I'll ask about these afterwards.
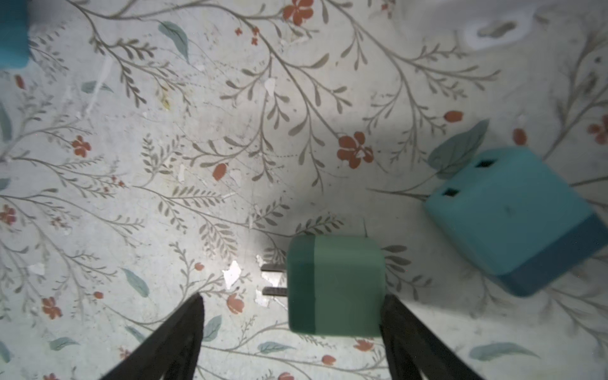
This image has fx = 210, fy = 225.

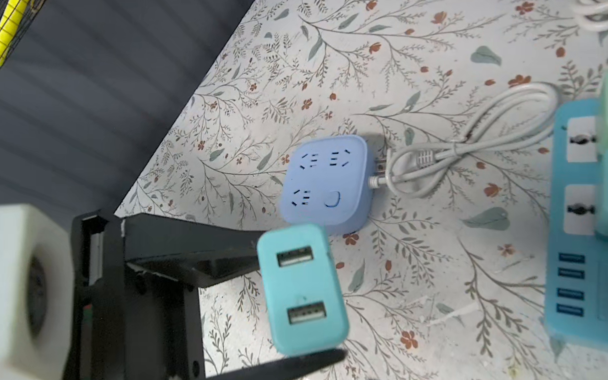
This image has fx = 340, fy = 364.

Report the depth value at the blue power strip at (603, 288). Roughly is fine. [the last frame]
Along the camera's viewing axis, the blue power strip at (603, 288) is 0.22 meters out.

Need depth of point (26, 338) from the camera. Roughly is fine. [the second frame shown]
The camera sees point (26, 338) at a depth of 0.07 meters.

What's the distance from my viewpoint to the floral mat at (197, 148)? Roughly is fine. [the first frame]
The floral mat at (197, 148) is at a depth of 0.13 meters.

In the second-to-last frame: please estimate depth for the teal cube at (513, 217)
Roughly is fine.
Judging by eye, the teal cube at (513, 217) is 0.08 meters from the camera.

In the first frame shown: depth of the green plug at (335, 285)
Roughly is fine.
The green plug at (335, 285) lies at roughly 0.10 meters from the camera.

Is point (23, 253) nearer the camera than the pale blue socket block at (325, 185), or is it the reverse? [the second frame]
In the depth comparison of point (23, 253) and the pale blue socket block at (325, 185), the closer one is point (23, 253).

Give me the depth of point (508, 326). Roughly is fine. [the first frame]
Point (508, 326) appears at a camera distance of 0.11 meters.

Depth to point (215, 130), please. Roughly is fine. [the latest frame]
The distance from the camera to point (215, 130) is 0.56 meters.

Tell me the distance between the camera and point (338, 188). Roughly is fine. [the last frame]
Point (338, 188) has a depth from the camera of 0.35 meters.

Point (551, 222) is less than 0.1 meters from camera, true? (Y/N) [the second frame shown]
N

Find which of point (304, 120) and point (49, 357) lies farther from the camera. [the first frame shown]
Comparing how far point (304, 120) and point (49, 357) are from the camera, the farther is point (49, 357).

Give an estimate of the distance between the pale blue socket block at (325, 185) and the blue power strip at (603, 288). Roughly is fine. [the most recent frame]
Going straight from the pale blue socket block at (325, 185) to the blue power strip at (603, 288) covers 0.22 meters.

